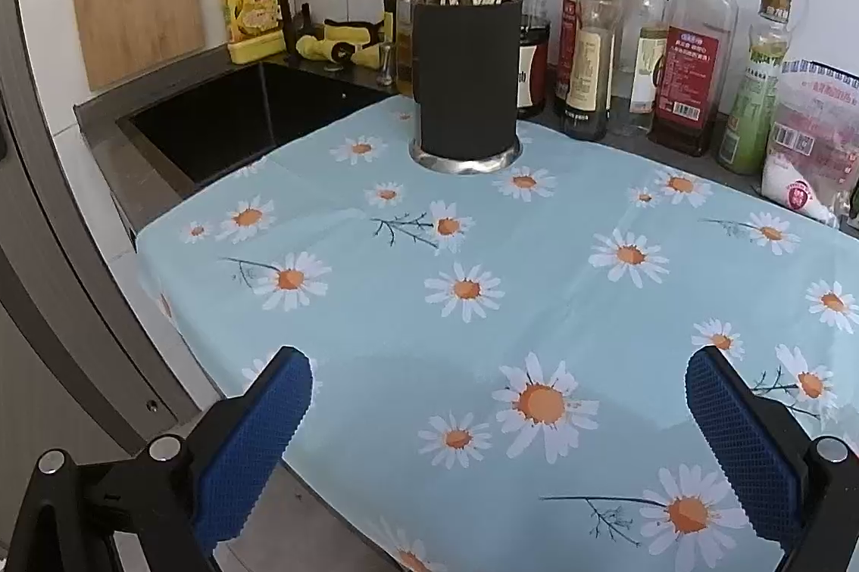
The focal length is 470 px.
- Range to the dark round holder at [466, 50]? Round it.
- Roughly 39 cm.
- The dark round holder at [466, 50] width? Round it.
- That'd be about 10 cm.
